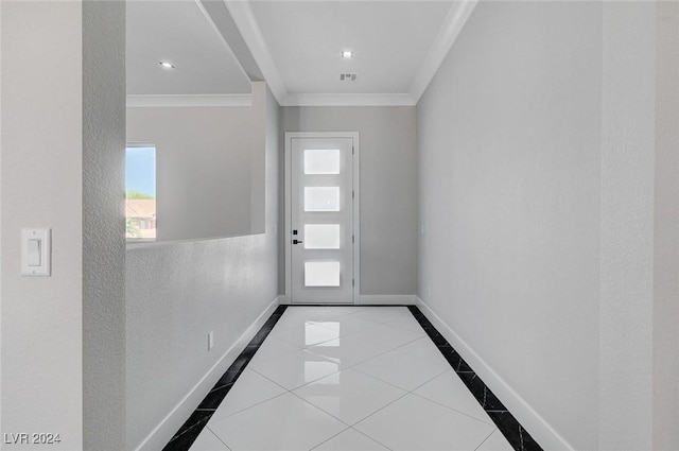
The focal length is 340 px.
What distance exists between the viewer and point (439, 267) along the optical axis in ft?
11.2

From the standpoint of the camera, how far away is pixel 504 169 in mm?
2043

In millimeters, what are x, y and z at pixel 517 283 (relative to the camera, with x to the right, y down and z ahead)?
(988, 324, 1884)

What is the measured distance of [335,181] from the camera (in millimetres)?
4566

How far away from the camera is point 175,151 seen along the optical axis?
15.3ft

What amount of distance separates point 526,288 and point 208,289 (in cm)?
192

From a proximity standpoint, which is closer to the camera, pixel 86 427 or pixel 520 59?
pixel 86 427

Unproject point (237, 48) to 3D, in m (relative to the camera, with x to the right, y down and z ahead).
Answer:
(-0.90, -1.55, 2.96)

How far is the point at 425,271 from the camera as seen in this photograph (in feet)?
13.2

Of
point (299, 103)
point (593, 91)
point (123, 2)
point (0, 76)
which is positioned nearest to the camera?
point (0, 76)

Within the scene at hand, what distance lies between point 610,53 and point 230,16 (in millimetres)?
2480

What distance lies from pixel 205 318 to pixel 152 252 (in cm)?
78

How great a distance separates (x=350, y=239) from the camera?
458cm

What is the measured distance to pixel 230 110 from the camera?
467 centimetres

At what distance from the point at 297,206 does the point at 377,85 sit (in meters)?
1.83

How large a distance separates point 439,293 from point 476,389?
4.27 ft

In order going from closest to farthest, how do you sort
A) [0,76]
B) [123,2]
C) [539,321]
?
[0,76] < [123,2] < [539,321]

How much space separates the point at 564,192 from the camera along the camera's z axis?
1485 millimetres

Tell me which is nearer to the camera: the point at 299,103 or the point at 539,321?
the point at 539,321

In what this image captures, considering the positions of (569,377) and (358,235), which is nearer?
(569,377)

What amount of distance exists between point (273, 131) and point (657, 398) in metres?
3.96

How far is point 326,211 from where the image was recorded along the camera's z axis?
4578 millimetres

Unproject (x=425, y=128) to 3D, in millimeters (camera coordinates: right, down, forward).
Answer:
(1014, -1133, 3975)
